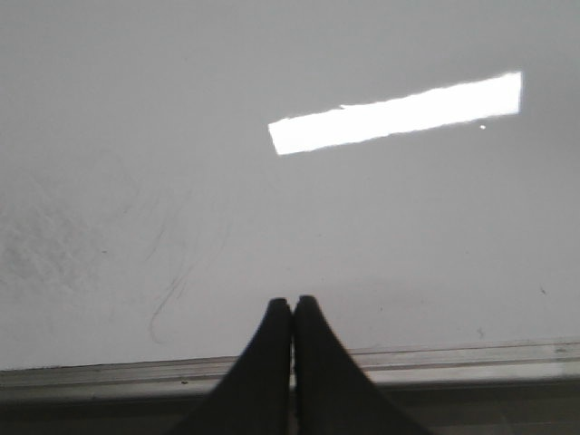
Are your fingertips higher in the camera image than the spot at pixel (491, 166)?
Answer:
no
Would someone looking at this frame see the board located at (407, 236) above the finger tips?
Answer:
yes
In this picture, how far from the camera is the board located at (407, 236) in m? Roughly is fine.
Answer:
0.25 m
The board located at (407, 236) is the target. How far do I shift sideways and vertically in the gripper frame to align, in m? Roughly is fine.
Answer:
right: 0.06 m and down: 0.03 m
